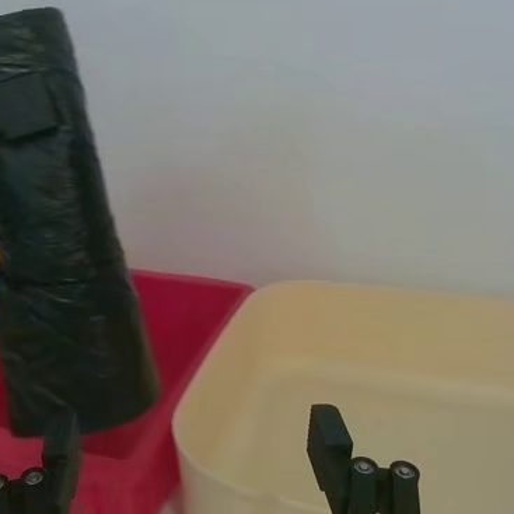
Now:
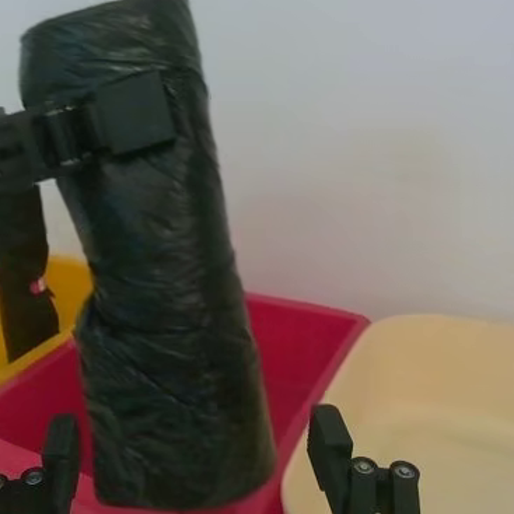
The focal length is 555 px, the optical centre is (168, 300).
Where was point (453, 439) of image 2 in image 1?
[328, 386]
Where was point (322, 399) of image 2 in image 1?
[208, 355]
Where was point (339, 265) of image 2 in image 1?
[230, 243]
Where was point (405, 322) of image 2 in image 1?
[284, 289]
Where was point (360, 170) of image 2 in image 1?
[243, 157]
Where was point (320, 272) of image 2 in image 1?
[214, 250]
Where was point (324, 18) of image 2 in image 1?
[203, 22]
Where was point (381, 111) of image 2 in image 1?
[257, 104]
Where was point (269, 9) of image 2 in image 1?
[155, 12]
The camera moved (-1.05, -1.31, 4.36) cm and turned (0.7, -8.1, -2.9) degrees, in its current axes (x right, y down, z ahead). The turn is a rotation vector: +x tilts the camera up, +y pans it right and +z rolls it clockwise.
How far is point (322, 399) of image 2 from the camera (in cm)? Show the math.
Same point in image 1: (208, 355)
Lens distortion: small
With the camera's turn undone = (208, 355) rotated by (-0.7, 8.1, 2.9) degrees = (285, 367)
Shift in x = 285 - 322 = -37 px
Pixels from centre = 285 - 168 = 117 px
Depth = (focal length * move right - pixels from centre * move ahead) / shift = (555 * (-1.05) - 117 * 4.36) / (-37) = (-582.75 - 510.12) / (-37) = -1092.87 / (-37) = 29.5 cm
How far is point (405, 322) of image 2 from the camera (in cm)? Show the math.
Same point in image 1: (284, 289)
Lens distortion: small
With the camera's turn undone = (284, 289) rotated by (-0.7, 8.1, 2.9) degrees = (369, 304)
Shift in x = 369 - 405 = -36 px
Pixels from centre = 369 - 168 = 201 px
Depth = (focal length * move right - pixels from centre * move ahead) / shift = (555 * (-1.05) - 201 * 4.36) / (-36) = (-582.75 - 876.36) / (-36) = -1459.11 / (-36) = 40.5 cm
